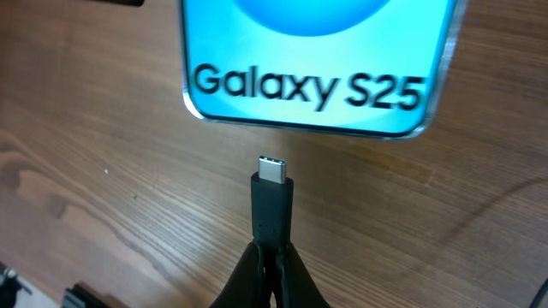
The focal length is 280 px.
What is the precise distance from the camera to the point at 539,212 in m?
0.253

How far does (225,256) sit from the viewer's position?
1.181 ft

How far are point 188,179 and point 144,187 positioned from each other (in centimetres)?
7.9

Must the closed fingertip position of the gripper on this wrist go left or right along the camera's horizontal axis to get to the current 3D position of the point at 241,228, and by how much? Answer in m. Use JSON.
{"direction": "left", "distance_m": 0.038}

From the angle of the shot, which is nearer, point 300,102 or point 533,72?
point 300,102

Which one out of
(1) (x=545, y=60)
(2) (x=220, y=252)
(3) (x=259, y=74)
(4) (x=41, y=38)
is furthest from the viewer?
(4) (x=41, y=38)

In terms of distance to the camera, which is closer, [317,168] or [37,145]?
[317,168]

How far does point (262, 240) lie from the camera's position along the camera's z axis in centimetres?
8.7

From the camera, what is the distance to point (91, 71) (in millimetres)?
431

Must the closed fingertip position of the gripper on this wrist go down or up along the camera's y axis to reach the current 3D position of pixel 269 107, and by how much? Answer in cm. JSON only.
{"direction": "up", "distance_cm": 4.6}

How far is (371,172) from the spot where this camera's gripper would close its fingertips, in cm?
23.2

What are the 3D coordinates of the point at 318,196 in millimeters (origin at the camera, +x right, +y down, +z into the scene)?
(55, 49, 319)

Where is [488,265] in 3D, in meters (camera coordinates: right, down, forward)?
(0.211, 0.109, 0.266)

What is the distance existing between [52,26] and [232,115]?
56.4 cm

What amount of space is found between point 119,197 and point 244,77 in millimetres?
425

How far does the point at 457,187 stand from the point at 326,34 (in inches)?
11.13

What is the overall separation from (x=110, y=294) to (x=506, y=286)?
0.511 meters

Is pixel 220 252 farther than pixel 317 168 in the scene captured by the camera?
Yes

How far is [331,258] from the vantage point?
0.315 m

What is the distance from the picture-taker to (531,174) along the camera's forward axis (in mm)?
254

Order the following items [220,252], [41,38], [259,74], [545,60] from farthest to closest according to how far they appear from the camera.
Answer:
[41,38] > [220,252] > [545,60] > [259,74]

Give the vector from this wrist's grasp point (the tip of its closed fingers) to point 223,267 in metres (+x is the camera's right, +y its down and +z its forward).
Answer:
(-0.061, 0.114, 0.267)

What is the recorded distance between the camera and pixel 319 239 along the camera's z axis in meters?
0.319

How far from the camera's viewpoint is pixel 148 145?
0.397 meters

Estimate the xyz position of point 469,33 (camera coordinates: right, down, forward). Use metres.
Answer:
(0.193, -0.117, 0.267)

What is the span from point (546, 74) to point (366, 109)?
0.991 ft

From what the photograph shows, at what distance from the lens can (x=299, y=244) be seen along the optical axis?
0.328 m
